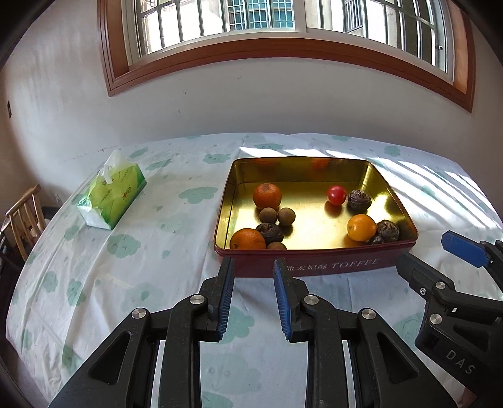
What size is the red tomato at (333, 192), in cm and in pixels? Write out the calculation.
Physical span ≈ 3.1 cm
Opposite edges: (328, 187), (343, 202)
Apparent span = √((343 − 328)² + (202 − 187)²) = 21 px
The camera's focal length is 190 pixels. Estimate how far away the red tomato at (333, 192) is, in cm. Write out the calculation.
Depth = focal length × physical span ÷ apparent span = 190 × 3.1 ÷ 21 = 28.0 cm
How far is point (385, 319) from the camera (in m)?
0.148
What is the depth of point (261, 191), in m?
0.266
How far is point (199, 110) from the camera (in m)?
0.595
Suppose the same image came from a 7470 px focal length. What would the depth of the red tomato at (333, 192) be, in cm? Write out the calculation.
Depth = focal length × physical span ÷ apparent span = 7470 × 3.1 ÷ 21 = 1102.7 cm
